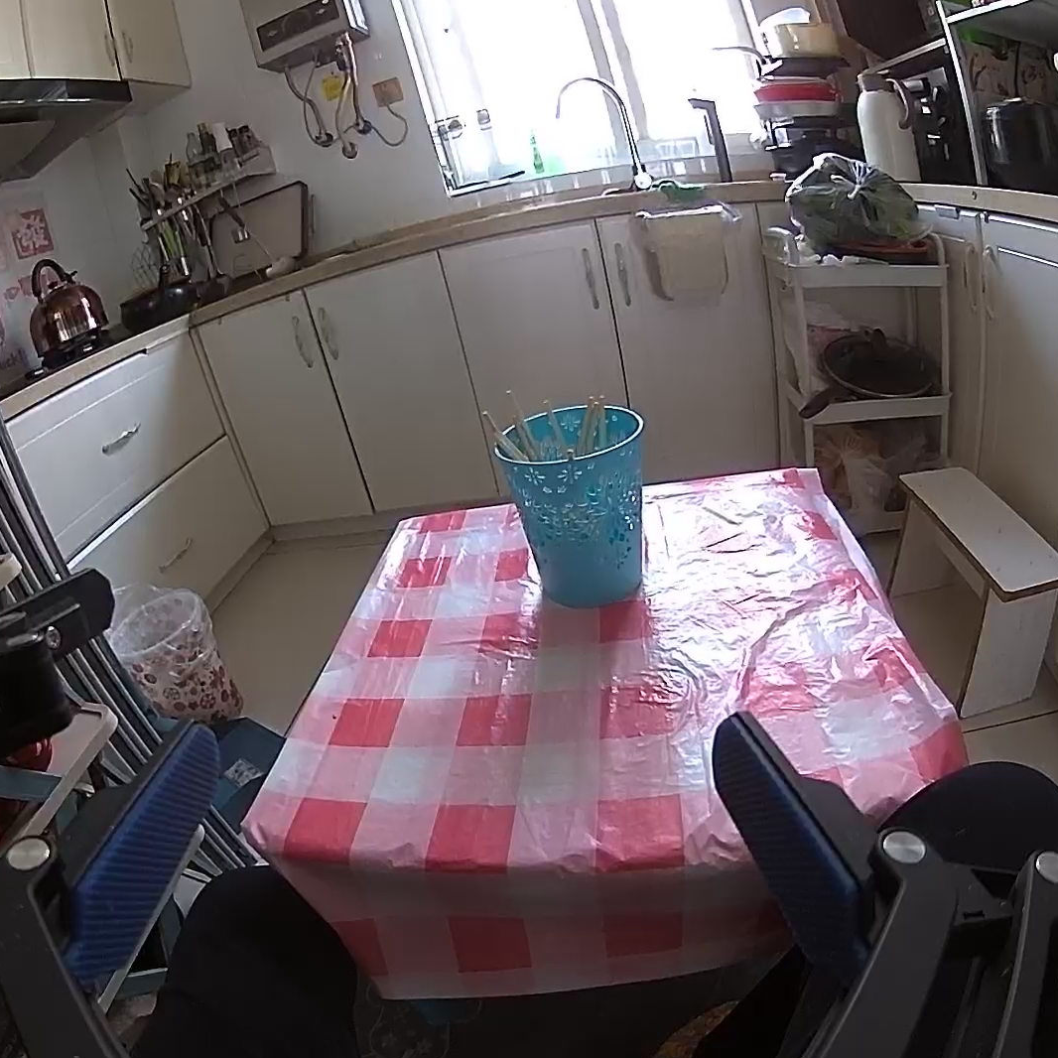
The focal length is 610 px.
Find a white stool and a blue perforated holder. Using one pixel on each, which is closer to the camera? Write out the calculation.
White stool: pixel (984, 575), depth ≈ 65.1 cm
Blue perforated holder: pixel (577, 510), depth ≈ 50.6 cm
Compare the depths: 50.6 < 65.1
Answer: blue perforated holder
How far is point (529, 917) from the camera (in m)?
0.364
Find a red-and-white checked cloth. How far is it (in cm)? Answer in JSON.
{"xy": [567, 733], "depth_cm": 43.8}
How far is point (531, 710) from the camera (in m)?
0.469
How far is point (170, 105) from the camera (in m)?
1.588
